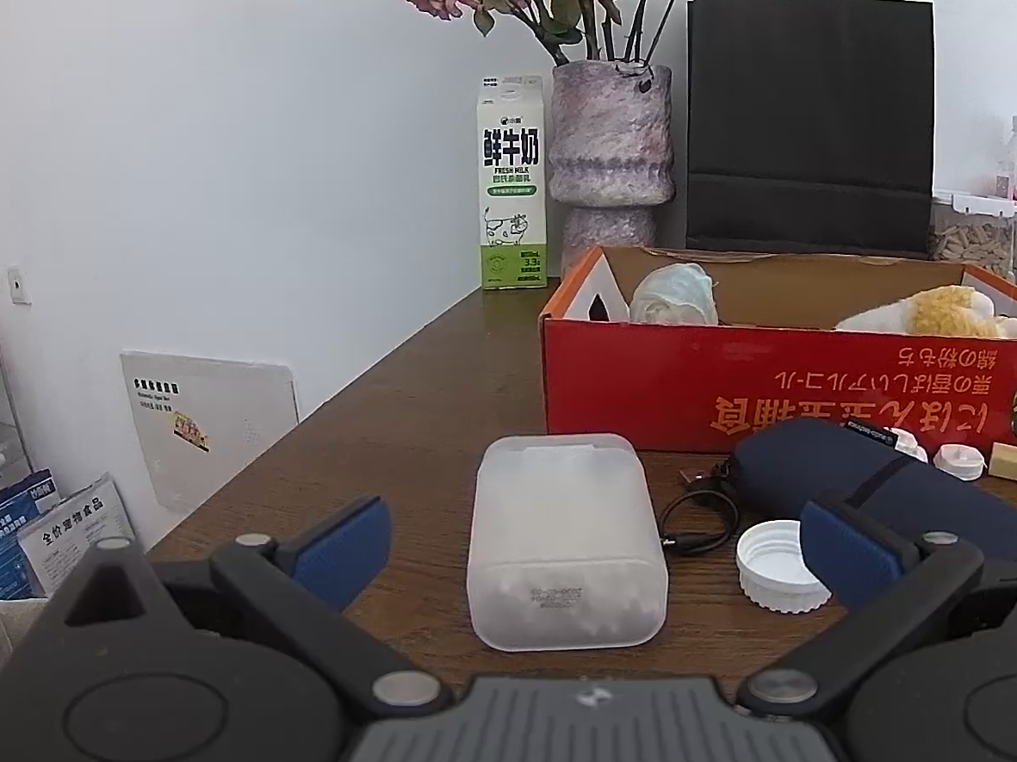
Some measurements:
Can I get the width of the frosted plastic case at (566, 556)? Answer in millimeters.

Just about 60 mm.

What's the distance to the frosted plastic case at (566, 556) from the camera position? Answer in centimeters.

I'd say 18.7 cm.

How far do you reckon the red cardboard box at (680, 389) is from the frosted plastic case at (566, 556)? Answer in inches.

About 5.5 in, straight-line.

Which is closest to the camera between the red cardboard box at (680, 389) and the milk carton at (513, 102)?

The red cardboard box, by the look of it.

